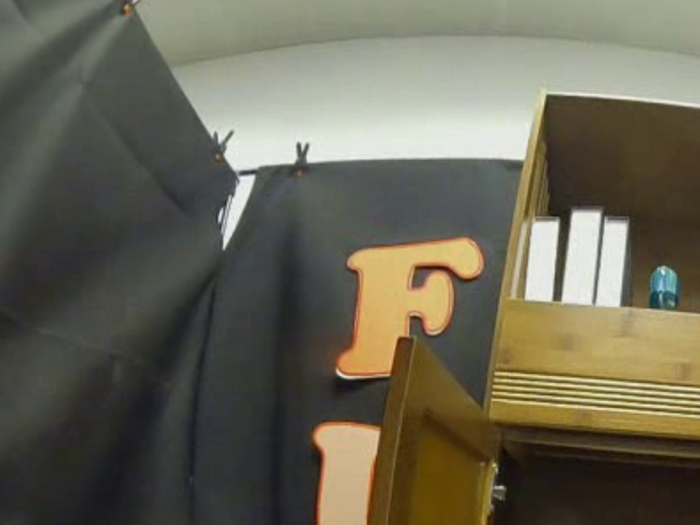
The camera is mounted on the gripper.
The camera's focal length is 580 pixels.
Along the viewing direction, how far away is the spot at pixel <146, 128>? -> Approximately 105.1 cm.
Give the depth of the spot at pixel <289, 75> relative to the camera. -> Depth: 270.3 cm.
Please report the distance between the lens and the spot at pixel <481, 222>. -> The camera is 118.9 cm from the spot at pixel <481, 222>.
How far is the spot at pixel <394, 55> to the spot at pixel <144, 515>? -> Around 238.7 cm.
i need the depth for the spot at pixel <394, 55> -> Estimated at 260.5 cm.
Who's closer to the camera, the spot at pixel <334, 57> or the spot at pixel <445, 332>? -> Closer: the spot at pixel <445, 332>
